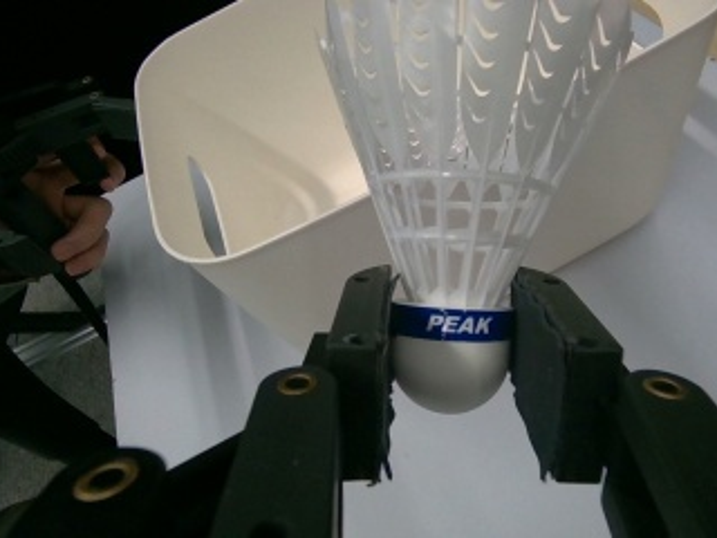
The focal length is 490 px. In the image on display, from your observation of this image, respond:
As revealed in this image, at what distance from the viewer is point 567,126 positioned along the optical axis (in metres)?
0.07

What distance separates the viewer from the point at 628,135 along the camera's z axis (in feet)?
0.68

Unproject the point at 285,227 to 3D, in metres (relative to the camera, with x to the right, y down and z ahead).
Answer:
(-0.054, -0.031, 0.373)

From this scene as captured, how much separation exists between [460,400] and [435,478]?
7.71 inches

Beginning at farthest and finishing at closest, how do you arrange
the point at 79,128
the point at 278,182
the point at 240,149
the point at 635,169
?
the point at 278,182
the point at 240,149
the point at 79,128
the point at 635,169

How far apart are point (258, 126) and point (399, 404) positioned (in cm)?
20.8

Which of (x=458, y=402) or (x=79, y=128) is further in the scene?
(x=79, y=128)

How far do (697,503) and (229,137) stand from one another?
0.33m

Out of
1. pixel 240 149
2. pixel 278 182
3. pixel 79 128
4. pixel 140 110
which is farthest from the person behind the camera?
pixel 278 182

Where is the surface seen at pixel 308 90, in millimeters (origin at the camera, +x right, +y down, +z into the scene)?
(-34, -122, 338)

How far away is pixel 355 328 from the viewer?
0.08 metres

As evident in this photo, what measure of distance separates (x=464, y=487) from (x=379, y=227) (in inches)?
5.92

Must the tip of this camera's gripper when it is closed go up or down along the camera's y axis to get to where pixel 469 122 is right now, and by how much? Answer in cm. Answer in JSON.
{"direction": "up", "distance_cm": 2.7}

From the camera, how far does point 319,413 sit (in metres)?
0.06

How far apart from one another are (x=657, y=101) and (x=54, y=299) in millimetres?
1564

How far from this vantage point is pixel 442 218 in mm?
72

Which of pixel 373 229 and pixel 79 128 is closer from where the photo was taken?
pixel 373 229

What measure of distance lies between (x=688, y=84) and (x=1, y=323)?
0.44 metres

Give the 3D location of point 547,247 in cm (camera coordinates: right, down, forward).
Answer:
(10.4, -1.2, 25.8)

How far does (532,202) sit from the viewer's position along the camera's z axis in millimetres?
71

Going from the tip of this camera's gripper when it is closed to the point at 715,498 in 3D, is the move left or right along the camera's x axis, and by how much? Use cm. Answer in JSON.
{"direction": "right", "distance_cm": 1.7}

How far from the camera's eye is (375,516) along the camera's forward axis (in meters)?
0.26

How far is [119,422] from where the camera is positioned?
13.67 inches

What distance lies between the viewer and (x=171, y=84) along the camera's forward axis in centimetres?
29.1

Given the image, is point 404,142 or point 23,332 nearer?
point 404,142

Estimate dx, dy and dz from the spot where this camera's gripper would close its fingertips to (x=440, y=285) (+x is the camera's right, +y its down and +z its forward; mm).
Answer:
(-6, -4, -33)

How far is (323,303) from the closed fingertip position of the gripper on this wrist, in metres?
0.12
